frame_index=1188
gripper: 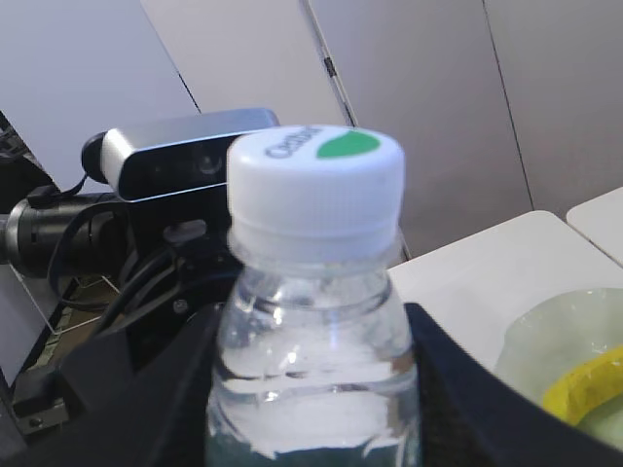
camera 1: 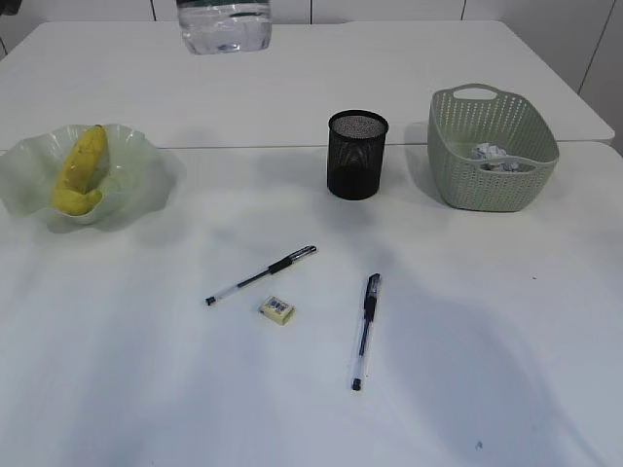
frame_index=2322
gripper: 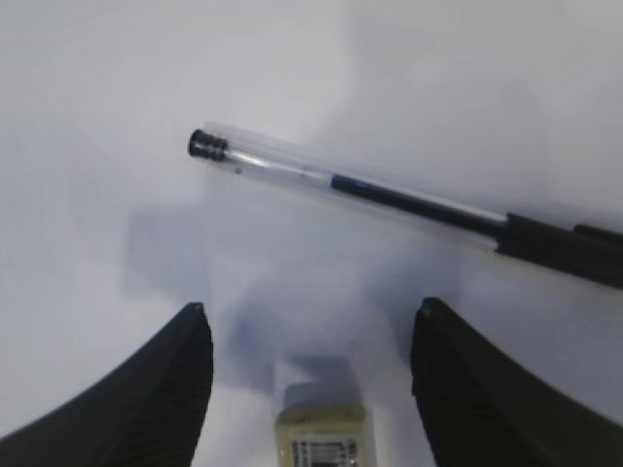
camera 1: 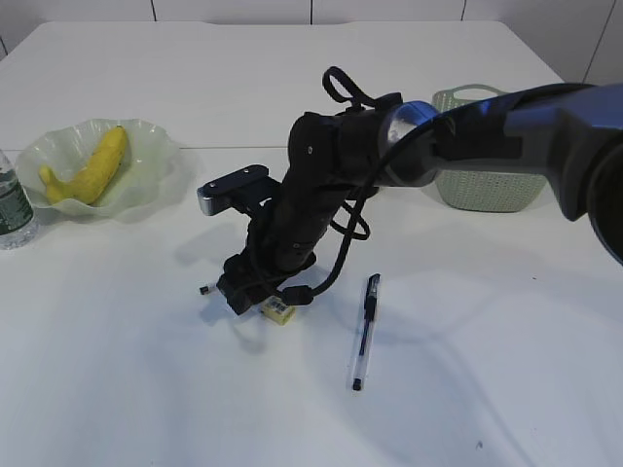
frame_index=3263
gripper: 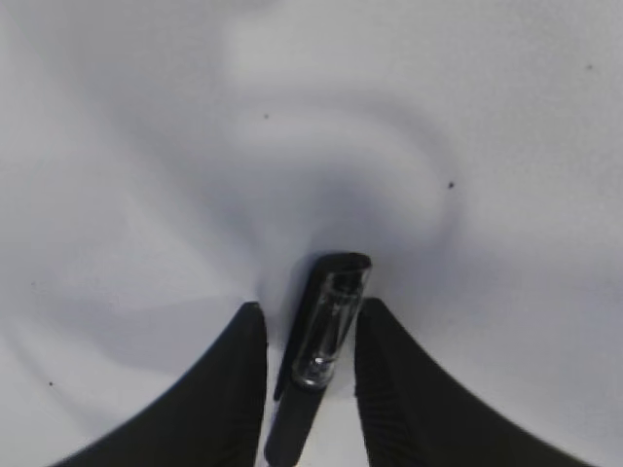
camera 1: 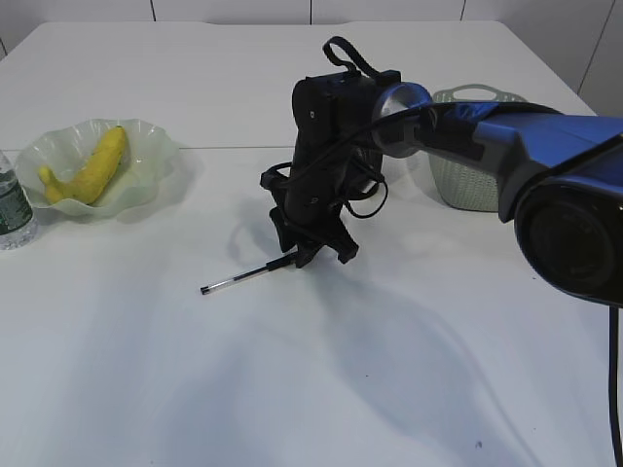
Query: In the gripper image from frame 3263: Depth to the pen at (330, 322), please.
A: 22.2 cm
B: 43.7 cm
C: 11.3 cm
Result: C
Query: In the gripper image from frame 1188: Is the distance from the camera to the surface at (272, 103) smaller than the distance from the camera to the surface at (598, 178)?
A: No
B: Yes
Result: B
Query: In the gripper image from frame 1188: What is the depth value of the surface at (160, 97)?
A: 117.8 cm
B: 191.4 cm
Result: A
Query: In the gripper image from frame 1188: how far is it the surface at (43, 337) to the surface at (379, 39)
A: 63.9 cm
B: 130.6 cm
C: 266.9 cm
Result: C
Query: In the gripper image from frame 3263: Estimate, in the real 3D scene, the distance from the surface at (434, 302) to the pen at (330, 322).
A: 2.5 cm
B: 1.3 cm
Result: A
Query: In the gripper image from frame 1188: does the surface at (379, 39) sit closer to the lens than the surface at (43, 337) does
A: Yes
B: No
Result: A
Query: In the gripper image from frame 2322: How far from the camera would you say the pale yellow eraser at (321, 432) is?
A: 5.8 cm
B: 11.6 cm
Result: B
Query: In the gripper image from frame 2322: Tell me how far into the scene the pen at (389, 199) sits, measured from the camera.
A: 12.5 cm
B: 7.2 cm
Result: A
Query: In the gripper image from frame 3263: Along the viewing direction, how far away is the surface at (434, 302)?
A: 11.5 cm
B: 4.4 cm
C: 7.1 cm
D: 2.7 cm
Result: A
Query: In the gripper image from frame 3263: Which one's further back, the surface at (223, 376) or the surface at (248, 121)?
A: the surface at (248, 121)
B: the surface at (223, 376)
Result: A
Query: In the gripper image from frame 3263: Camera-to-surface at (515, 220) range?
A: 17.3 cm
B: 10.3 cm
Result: B
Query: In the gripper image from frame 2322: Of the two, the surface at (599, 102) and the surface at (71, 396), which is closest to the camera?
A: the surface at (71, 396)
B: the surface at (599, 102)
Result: B
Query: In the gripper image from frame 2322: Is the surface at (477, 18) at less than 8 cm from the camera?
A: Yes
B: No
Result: B
